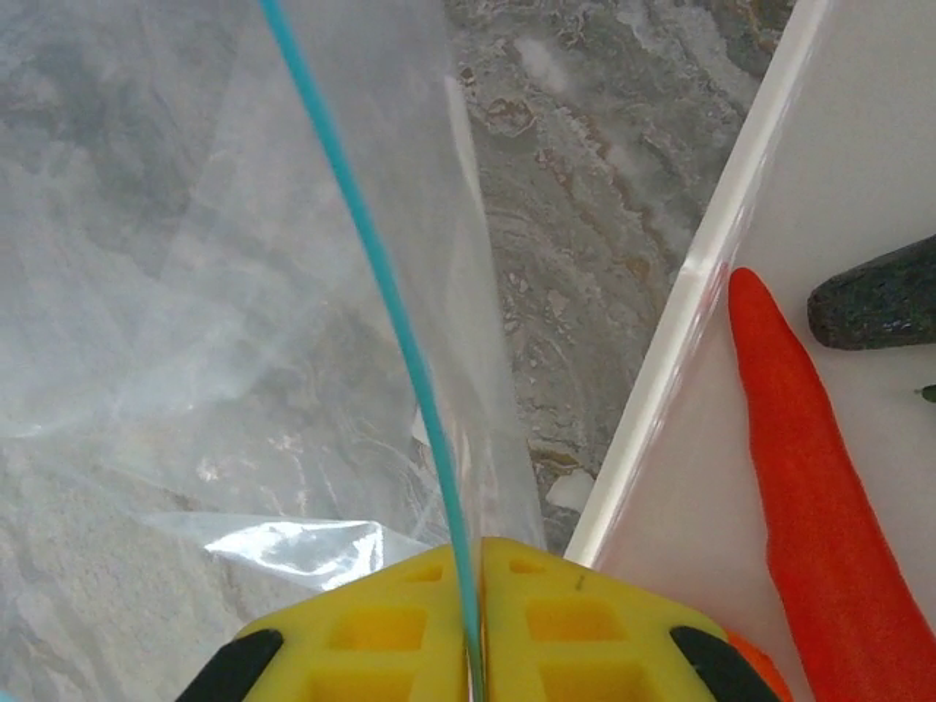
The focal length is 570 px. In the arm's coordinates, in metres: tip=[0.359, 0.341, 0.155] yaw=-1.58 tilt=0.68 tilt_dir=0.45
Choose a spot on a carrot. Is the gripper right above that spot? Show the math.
Carrot: at (805, 483)
Where the gripper would land: (594, 494)
Error right in the picture ≈ 0.068 m
Error up in the picture ≈ 0.006 m
Picture right, in the arm's axes = (cos(yaw), sin(yaw)) = (cos(-1.58), sin(-1.58)) = (-0.009, -1.000)
Picture up, in the arm's axes = (-sin(yaw), cos(yaw)) = (1.000, -0.009)
Move = error right × picture right + error up × picture up = 0.068 × (-0.009, -1.000) + 0.006 × (1.000, -0.009) = (0.005, -0.068) m
New position = tip + move = (0.359, 0.341) + (0.005, -0.068) = (0.364, 0.273) m
Length of the move = √(0.005² + (-0.068)²) = 0.068 m
Lined up (within 0.02 m)? 0.068 ≥ 0.02, so no
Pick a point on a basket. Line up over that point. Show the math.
Basket: at (702, 293)
Where the gripper would land: (594, 494)
Error right in the picture ≈ 0.041 m
Error up in the picture ≈ 0.054 m
Picture right, in the arm's axes = (cos(yaw), sin(yaw)) = (cos(-1.58), sin(-1.58)) = (-0.009, -1.000)
Picture up, in the arm's axes = (-sin(yaw), cos(yaw)) = (1.000, -0.009)
Move = error right × picture right + error up × picture up = 0.041 × (-0.009, -1.000) + 0.054 × (1.000, -0.009) = (0.054, -0.041) m
New position = tip + move = (0.359, 0.341) + (0.054, -0.041) = (0.413, 0.300) m
Length of the move = √(0.054² + (-0.041)²) = 0.068 m
Already lined up (within 0.02 m)? 0.068 ≥ 0.02, so no
